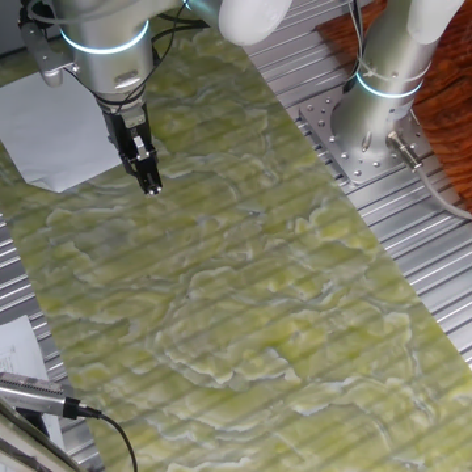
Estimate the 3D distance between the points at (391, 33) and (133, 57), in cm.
47.0
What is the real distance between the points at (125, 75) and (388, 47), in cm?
48.4
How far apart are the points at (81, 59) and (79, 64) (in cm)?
1.5
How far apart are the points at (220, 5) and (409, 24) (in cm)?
43.5
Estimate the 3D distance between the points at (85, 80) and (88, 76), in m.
0.01
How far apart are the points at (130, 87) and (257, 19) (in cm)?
19.3
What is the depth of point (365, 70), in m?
1.07
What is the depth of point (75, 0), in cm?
60.9
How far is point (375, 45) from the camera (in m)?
1.01
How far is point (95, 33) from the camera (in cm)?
64.8
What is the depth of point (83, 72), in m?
0.71
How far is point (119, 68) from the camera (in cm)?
70.1
